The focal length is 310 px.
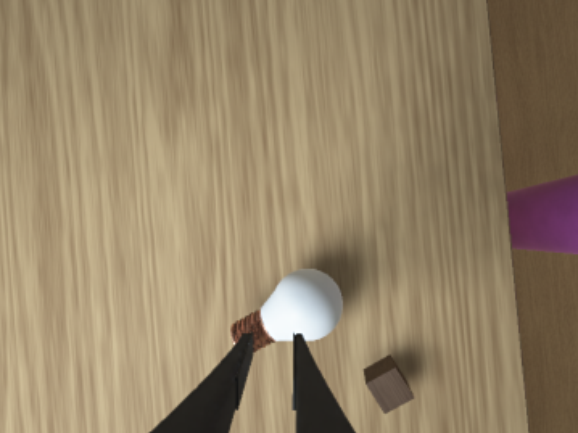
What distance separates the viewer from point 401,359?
0.719 ft

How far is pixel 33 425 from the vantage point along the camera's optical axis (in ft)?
0.881

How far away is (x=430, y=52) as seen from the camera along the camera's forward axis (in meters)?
0.230

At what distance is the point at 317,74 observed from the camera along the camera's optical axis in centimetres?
24.3

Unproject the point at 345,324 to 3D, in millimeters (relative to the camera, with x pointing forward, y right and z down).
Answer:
(228, 44, 83)

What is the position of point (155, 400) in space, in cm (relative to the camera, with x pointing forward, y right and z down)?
(25.0, -11.0, 15.5)

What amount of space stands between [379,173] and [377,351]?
0.437 feet

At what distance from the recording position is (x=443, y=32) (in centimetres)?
22.9

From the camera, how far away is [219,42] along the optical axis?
0.850 ft

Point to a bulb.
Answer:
(293, 311)

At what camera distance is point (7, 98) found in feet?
0.958

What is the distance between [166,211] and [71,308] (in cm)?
12.3

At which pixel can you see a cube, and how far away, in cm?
(387,383), 19.8 cm

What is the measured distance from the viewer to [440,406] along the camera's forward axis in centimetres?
21.2

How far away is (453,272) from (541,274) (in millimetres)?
738

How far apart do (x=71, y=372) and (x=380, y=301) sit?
271 millimetres
